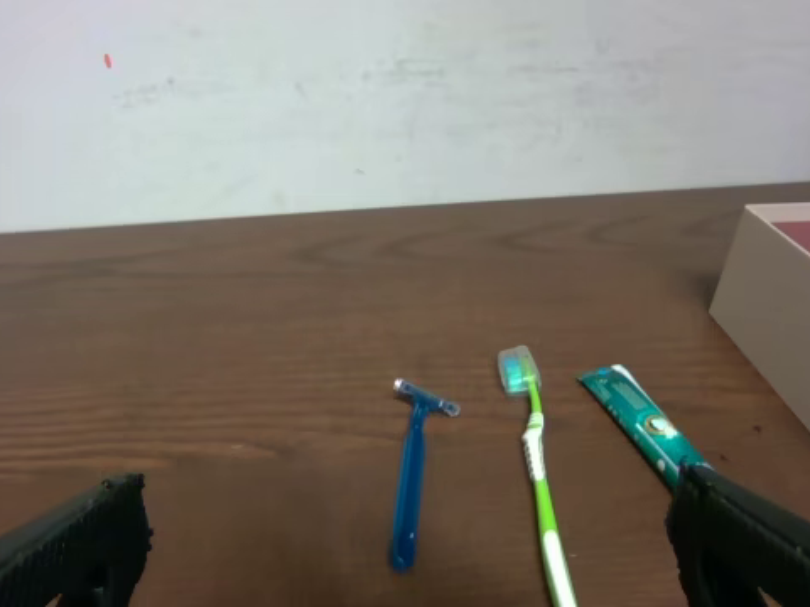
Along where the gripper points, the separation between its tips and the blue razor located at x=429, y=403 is 215 millimetres.
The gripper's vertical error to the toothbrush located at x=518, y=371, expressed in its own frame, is 125 millimetres down.
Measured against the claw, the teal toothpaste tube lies right.
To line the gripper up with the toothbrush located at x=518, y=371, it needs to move 80 millimetres right.
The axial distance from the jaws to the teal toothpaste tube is 162 millimetres.
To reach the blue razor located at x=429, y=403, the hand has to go right.
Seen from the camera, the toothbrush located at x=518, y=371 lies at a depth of 359 millimetres.
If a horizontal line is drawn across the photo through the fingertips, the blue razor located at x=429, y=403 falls above it.
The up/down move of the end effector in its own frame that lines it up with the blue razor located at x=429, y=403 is 138 millimetres down.
